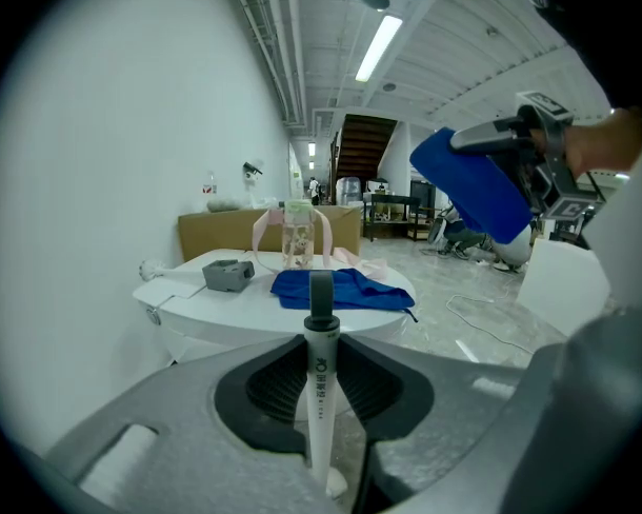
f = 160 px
Q1. How far does the camera sit from point (x=269, y=161) in meters?
A1. Point (x=269, y=161) sits about 2.125 m away.

Q2. Relative to the camera, is point (x=231, y=136) nearer than point (x=232, y=231)? Write 1 for yes and 0 for no.
A2. 0

Q3. Can you tell how far point (x=444, y=171) is from the camera in meters?
A3. About 0.152 m from the camera.

Q4. How far back from the lens is point (x=339, y=122) in meters?
A4. 3.059 m from the camera.

Q5. What distance separates point (x=232, y=231) from point (x=317, y=360) in meters?
A5. I get 0.647 m.

